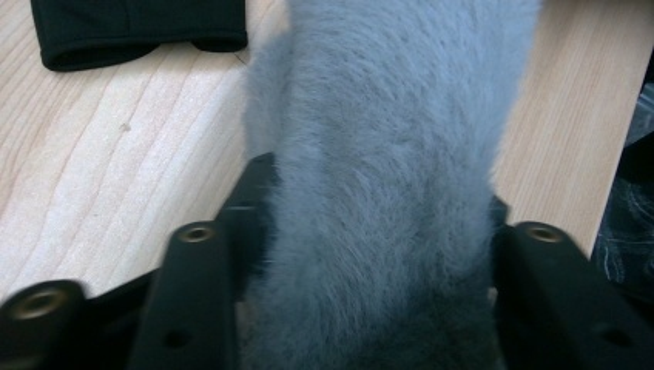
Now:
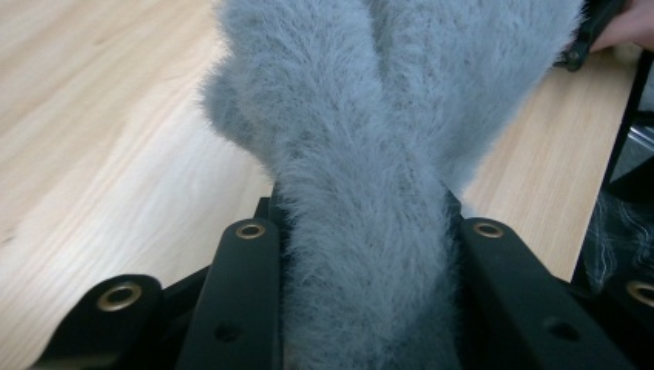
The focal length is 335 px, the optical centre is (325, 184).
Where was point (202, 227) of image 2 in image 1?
out of view
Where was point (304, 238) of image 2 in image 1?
moved
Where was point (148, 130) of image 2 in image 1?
out of view
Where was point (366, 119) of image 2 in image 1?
moved
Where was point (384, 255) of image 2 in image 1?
moved
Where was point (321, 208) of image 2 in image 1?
moved
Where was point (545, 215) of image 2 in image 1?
hidden
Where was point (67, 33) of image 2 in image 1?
out of view
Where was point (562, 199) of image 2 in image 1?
[557, 201]
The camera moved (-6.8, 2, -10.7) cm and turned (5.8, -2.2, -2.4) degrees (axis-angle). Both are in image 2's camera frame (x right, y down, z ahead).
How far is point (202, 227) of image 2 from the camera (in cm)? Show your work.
In image 1: out of view, so can't triangulate
Depth by eye ≈ 23.3 cm
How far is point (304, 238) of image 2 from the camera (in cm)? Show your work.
In image 1: it moved, so can't triangulate
Depth by eye ≈ 8.0 cm
